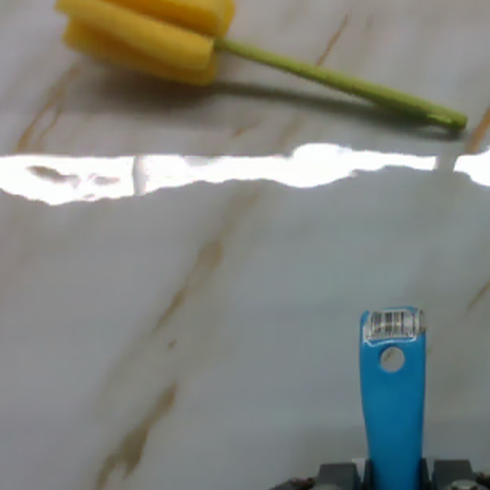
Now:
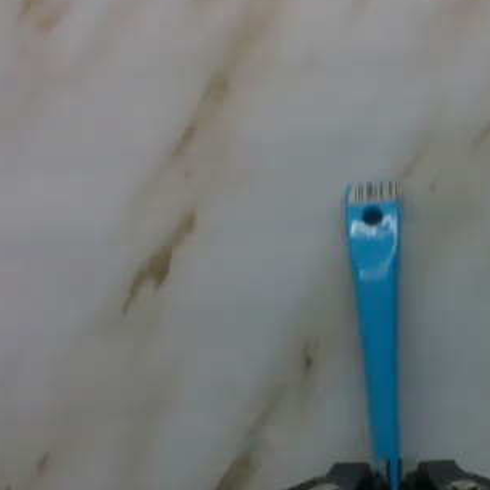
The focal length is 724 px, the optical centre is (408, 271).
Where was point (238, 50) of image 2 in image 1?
[229, 220]
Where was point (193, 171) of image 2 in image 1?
[177, 340]
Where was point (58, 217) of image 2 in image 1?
[27, 393]
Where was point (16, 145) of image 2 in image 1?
out of view
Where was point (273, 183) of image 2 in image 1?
[261, 352]
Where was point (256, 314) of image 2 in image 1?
out of view
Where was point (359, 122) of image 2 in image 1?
[350, 288]
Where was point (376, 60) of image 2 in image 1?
[367, 227]
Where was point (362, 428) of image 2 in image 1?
out of view
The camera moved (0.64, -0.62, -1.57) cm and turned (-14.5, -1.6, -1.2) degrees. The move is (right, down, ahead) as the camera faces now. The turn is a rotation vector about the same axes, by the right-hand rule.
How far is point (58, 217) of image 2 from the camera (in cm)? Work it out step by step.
Same point in image 1: (27, 393)
Lens distortion: small
With the camera's turn undone = (27, 393) rotated by (14.5, 1.6, 1.2) degrees = (55, 200)
Shift in y = 200 - 217 = -17 px
Pixels from centre = 200 - 271 = -71 px
Depth = (focal length * move down - pixels from centre * move ahead) / shift = (724 * (-0.62) - (-71) * (-1.57)) / (-17) = (-448.88 - 111.47) / (-17) = -560.35 / (-17) = 33.0 cm
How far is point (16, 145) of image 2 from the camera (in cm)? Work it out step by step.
Same point in image 1: out of view, so can't triangulate
Depth ~ 32.7 cm
